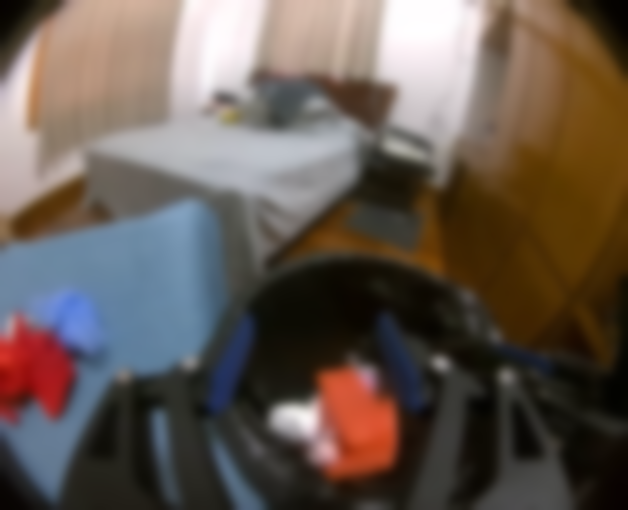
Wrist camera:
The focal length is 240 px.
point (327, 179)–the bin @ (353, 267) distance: 102 cm
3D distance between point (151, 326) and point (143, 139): 146 cm
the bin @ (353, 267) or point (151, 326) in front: point (151, 326)
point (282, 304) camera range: 29 cm
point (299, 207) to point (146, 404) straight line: 102 cm
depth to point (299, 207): 103 cm
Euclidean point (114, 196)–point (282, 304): 146 cm
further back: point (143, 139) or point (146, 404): point (143, 139)
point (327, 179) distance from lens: 126 cm
